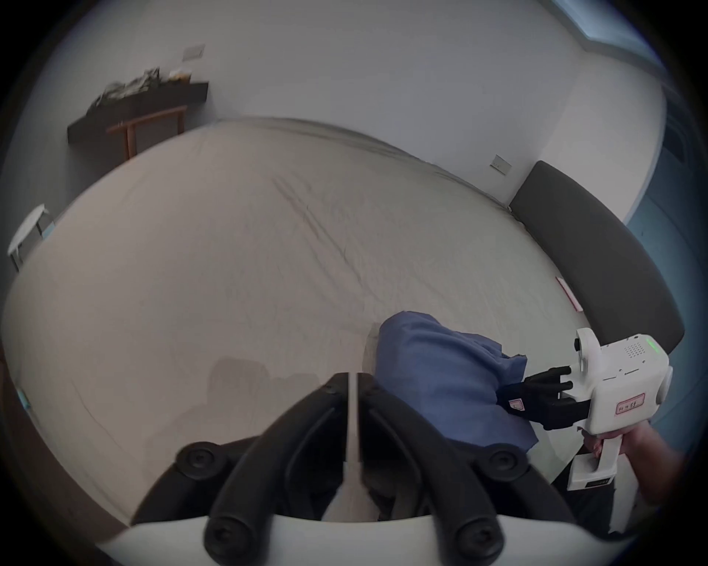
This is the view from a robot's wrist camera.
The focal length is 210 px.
Camera-to-pixel [521, 244] range? Answer in a sentence. It's about 0.756 meters away.
Pixel [272, 141] vs pixel [258, 320]: is the first one farther from the camera? Yep
What depth would a depth sensor at the camera report for pixel [204, 271]? Tell me briefly. Somewhere near 0.202 meters.
how far pixel [521, 244] from pixel [272, 141]
Tell me briefly. Just about 1.114 meters.
What distance separates pixel [460, 144] from the camera? Answer in a sentence. I'd estimate 1.038 meters.
I need the actual distance from pixel [414, 143] to pixel [204, 271], not the on-screen one. Tell me briefly. 1.331 meters or so.
In this image, is pixel [414, 143] over 1.7 meters away from the camera? Nope
